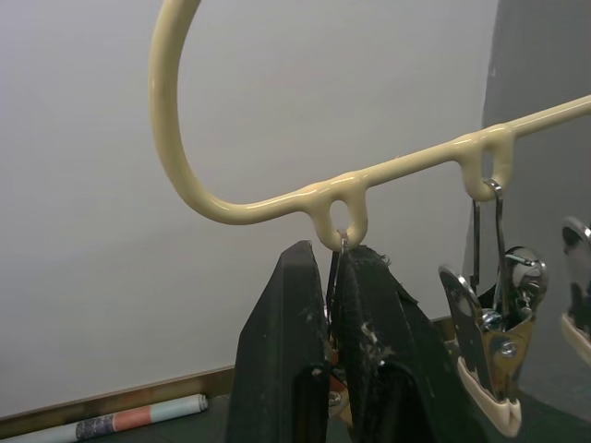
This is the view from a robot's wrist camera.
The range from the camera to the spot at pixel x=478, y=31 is 774 mm.
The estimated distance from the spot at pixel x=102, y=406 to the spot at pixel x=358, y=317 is 1086 mm.
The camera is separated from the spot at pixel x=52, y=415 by 893 mm.
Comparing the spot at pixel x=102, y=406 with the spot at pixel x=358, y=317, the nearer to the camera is the spot at pixel x=358, y=317.
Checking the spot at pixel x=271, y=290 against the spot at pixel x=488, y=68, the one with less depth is the spot at pixel x=271, y=290.
